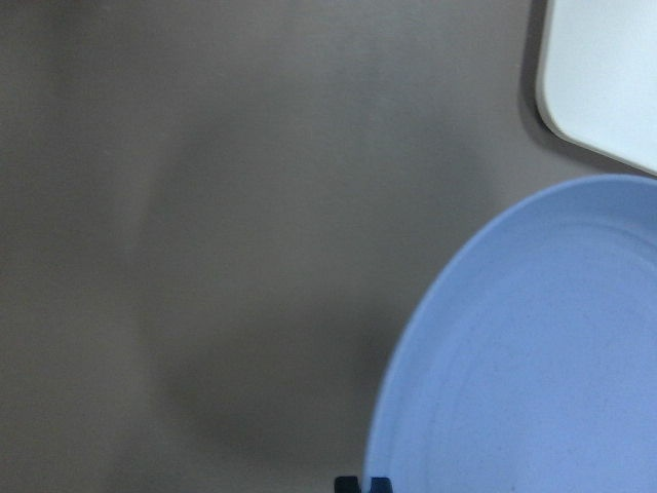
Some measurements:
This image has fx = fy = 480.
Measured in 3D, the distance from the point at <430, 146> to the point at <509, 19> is 0.115 m.
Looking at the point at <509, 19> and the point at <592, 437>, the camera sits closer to the point at <592, 437>.
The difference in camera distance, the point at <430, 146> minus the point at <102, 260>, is 0.077 m.
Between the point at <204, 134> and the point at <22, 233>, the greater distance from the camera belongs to the point at <204, 134>.
